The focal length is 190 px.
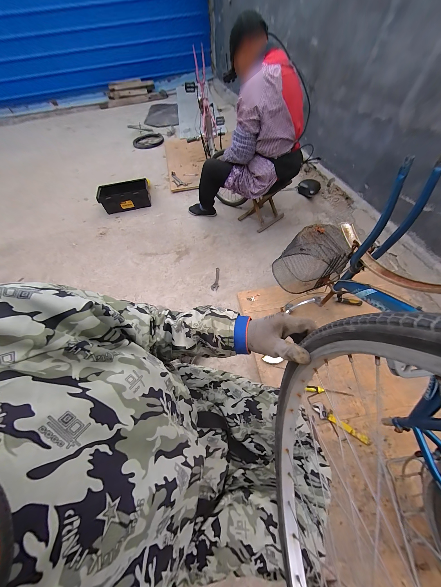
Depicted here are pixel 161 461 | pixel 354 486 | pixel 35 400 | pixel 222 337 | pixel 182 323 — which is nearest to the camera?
pixel 35 400

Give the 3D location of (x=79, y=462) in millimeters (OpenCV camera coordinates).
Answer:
(-108, 130, 147)

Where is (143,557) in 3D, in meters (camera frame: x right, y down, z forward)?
(-0.076, 0.259, 0.188)

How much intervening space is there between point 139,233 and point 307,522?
178.8cm

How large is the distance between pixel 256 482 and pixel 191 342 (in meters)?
0.402

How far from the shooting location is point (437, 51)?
1.012m

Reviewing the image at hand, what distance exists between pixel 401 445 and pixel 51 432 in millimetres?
1191

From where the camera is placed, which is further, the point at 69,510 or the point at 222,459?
the point at 222,459

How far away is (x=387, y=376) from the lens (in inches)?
37.00

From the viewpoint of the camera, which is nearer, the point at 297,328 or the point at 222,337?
the point at 297,328

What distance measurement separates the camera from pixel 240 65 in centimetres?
110.5

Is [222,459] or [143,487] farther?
[222,459]

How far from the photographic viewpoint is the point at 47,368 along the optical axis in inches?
6.96

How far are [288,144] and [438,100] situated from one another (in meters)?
0.836

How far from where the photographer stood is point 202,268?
4.480 ft

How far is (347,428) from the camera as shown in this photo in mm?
823

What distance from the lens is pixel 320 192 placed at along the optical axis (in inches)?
69.86

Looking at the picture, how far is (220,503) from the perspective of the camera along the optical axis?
0.397 meters

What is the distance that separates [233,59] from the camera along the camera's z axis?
101.8 cm

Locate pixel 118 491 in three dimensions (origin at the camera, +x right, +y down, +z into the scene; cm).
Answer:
(-8.2, 16.0, 15.5)

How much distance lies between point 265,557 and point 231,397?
28.0 centimetres

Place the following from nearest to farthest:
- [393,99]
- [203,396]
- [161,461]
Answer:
1. [161,461]
2. [203,396]
3. [393,99]

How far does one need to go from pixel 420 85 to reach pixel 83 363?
200.5 centimetres
